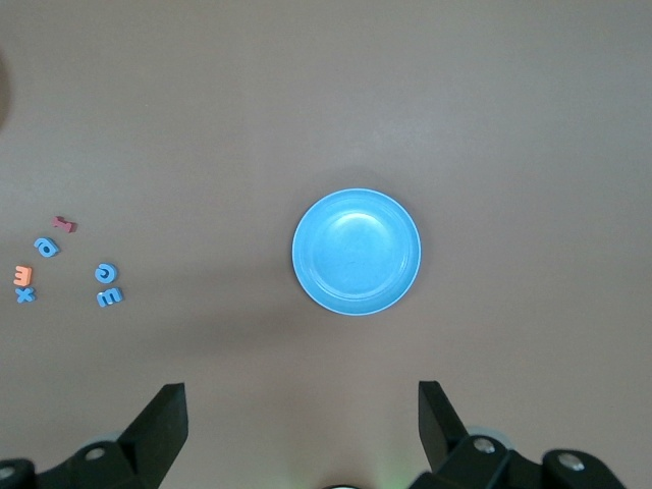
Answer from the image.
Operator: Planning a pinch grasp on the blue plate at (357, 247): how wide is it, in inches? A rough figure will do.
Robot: 8 in
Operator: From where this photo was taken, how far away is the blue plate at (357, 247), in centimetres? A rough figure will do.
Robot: 62 cm
